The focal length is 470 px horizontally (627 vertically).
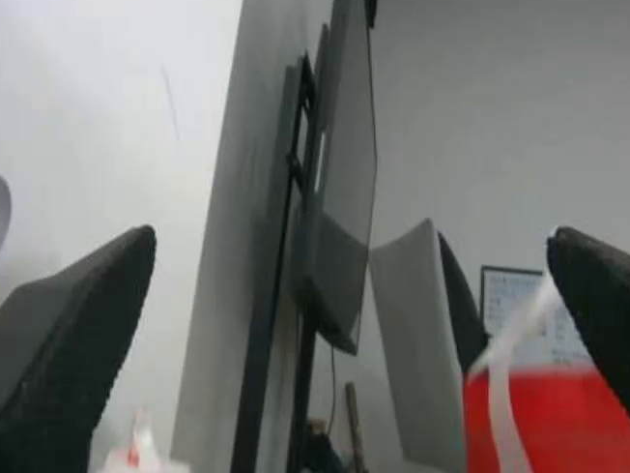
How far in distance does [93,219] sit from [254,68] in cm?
36.6

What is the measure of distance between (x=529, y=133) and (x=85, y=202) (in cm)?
256.9

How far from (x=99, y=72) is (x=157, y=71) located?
122 millimetres

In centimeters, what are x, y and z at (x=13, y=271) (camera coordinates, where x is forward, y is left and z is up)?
(84.8, 55.1, -4.8)

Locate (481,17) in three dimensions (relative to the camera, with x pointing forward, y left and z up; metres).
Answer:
(2.957, -1.043, 1.028)

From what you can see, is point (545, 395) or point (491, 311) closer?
point (545, 395)

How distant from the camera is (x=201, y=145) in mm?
797

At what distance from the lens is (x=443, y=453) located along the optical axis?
1745 mm

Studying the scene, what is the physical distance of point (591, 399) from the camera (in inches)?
8.52

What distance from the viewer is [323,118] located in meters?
0.692

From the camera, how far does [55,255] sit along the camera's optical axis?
2.725 ft

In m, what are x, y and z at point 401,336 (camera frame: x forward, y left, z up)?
(1.855, -0.339, -0.294)

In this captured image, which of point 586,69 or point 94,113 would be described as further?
point 586,69

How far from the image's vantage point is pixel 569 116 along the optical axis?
8.929ft

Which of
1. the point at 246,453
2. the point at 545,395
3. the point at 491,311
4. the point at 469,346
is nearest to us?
the point at 545,395

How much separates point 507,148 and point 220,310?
2332 mm

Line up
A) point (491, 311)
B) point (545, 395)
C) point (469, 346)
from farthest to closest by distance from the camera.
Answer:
point (491, 311) → point (469, 346) → point (545, 395)

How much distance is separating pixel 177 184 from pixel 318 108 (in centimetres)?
26.3

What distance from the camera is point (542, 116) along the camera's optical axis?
2.754 metres

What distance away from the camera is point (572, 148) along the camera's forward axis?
267.6 centimetres

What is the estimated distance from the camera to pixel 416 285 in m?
1.704

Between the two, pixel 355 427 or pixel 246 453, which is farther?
pixel 355 427

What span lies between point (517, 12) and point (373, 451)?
219.5cm
